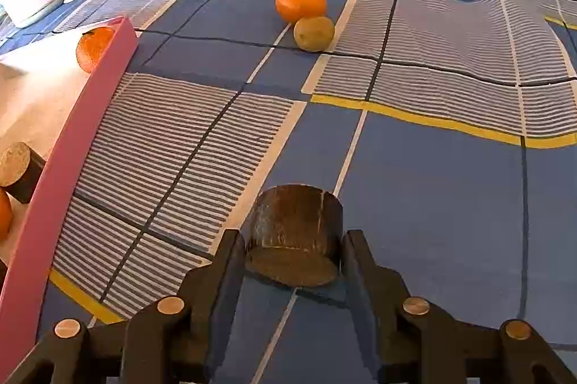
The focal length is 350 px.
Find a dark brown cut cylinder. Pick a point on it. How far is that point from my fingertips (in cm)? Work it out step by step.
Where the fingertips would meet: pixel (294, 242), depth ≈ 12.9 cm
Dark brown cut cylinder: pixel (294, 238), depth ≈ 11.2 cm
Forward = object depth - fingertip depth = 11.2 - 12.9 = -1.7 cm
Right of the fingertips ≈ 0.0 cm
Down from the fingertips ≈ -0.6 cm
Distance = √(forward² + right² + down²) = √((-1.7)² + 0.0² + (-0.6)²) = 1.8 cm
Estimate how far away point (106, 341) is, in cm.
6.7
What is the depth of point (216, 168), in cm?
17.6
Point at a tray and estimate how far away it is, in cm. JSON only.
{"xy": [72, 148], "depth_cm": 17.7}
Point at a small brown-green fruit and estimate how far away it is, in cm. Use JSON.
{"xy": [314, 33], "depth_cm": 22.2}
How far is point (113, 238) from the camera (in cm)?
15.3
